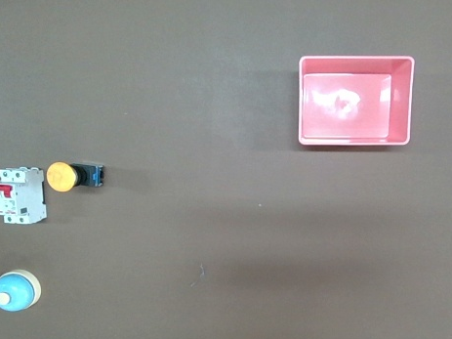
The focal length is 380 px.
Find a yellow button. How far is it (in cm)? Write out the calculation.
Location: (61, 174)
Edges: (50, 166), (71, 187)
Apparent size = sqrt((71 - 50)**2 + (187 - 166)**2) = 30 px
Actual size ~ 4.0 cm
Depth = focal length * actual size / apparent size = 380 * 4.0 / 30 = 50.7 cm
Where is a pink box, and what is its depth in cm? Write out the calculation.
Location: (354, 97)
Edges: (300, 100), (411, 100)
Apparent size = 411 - 300 = 111 px
Actual size ~ 15.3 cm
Depth = focal length * actual size / apparent size = 380 * 15.3 / 111 = 52.4 cm
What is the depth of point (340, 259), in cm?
59.5
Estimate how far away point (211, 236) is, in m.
0.59
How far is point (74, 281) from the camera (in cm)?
60.5
